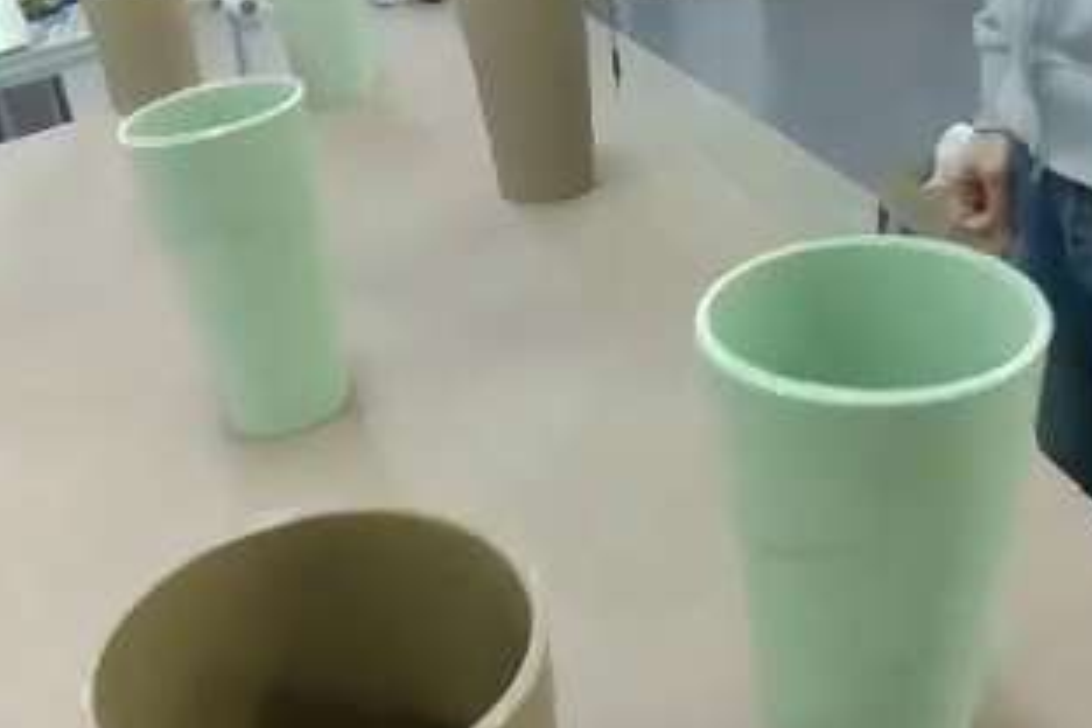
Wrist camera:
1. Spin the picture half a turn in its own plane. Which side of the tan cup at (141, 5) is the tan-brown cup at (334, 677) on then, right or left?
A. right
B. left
B
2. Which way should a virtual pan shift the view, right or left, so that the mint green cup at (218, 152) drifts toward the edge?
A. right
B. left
A
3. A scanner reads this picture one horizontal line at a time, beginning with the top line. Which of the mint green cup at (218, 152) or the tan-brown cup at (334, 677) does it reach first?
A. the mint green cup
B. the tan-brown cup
A
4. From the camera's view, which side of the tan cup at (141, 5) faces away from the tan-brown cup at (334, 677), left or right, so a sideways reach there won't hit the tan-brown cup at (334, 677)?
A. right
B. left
B
